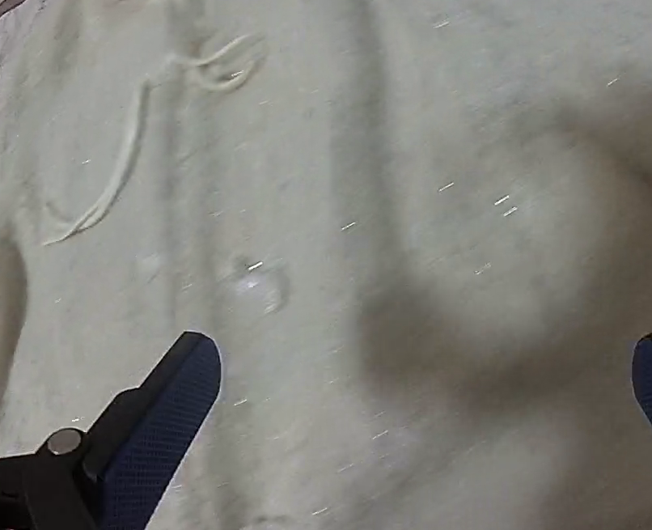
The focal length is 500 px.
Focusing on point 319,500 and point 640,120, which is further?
point 319,500

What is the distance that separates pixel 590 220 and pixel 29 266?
0.356 m

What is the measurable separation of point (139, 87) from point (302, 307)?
178 mm

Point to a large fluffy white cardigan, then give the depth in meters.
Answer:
(462, 142), 0.178 meters

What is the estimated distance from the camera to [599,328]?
151 millimetres

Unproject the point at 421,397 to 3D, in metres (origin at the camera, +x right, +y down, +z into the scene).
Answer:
(0.033, 0.049, 0.176)

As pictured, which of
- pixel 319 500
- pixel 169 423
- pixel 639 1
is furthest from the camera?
pixel 319 500

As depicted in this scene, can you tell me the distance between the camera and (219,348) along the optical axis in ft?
0.731

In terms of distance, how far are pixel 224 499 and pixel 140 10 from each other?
0.298m

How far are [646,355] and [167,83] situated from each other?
0.268 meters

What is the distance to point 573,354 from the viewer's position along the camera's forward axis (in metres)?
0.154

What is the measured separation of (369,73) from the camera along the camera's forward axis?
0.654 feet

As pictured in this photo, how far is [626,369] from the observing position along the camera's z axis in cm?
14.6

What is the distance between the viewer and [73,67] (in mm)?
319

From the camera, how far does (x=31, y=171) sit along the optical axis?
13.00 inches

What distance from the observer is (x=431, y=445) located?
173 millimetres

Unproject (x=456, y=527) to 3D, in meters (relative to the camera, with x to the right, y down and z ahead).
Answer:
(0.044, 0.103, 0.166)

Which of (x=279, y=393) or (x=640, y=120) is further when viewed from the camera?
(x=279, y=393)
